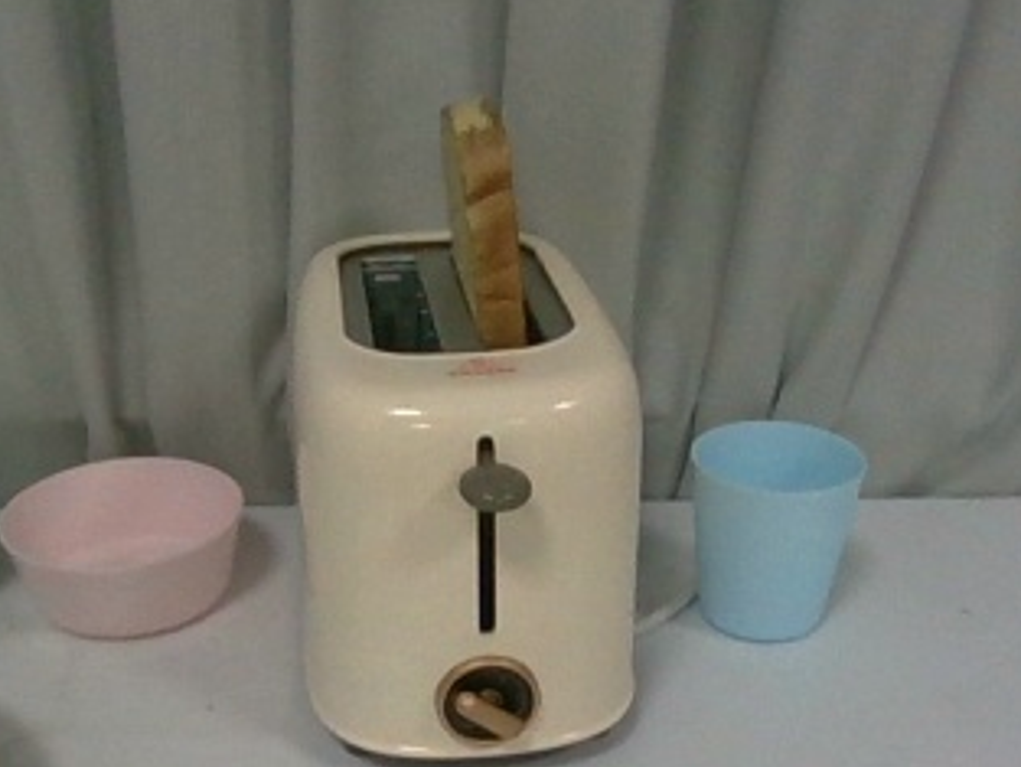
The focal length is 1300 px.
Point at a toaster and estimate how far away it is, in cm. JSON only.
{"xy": [464, 471], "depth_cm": 45.2}
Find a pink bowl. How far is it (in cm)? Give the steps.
Location: (138, 530)
Edges: (8, 548), (233, 548)
Apparent size = 233 - 8 = 225 px
Real size ≈ 11.2 cm
Depth = focal length * real size / apparent size = 1300 * 11.2 / 225 = 64.7 cm
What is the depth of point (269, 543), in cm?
69.4
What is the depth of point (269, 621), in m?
0.630
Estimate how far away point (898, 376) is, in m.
0.680
